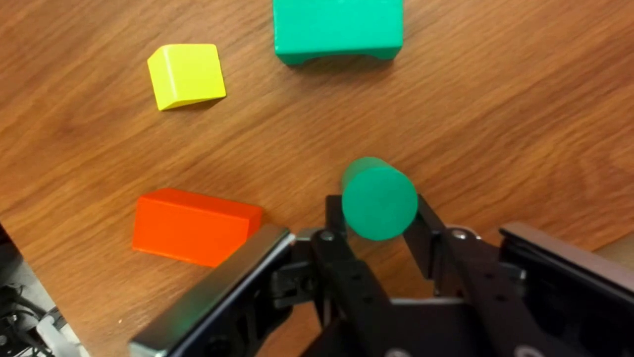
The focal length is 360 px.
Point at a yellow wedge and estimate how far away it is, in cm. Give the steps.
Location: (187, 75)
Opposite edges: (151, 80), (220, 66)
Span in pixels = sqrt((220 - 151)^2 + (80 - 66)^2) = 70 px
Real span: about 3.9 cm
Depth = focal length * real span / span in pixels = 360 * 3.9 / 70 = 20.1 cm
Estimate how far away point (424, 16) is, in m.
0.19
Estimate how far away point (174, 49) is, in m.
0.18
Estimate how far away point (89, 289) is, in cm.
23.0
